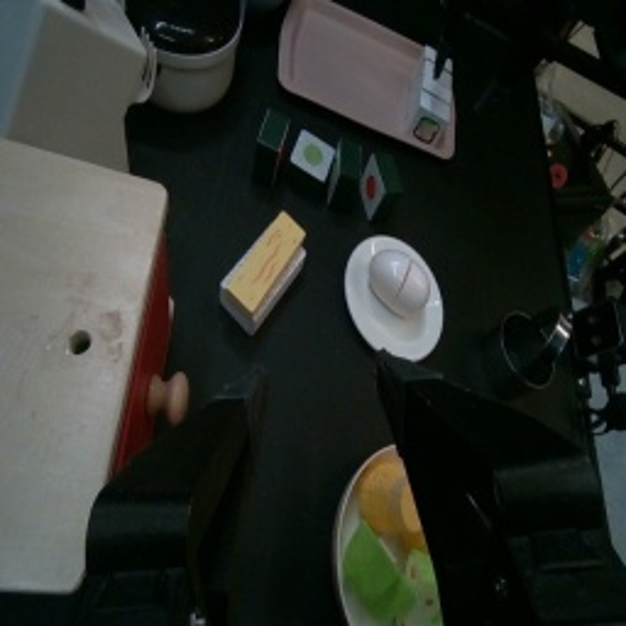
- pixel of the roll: (434,99)
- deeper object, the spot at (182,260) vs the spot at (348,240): spot at (348,240)
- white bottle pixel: white bottle not found
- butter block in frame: true
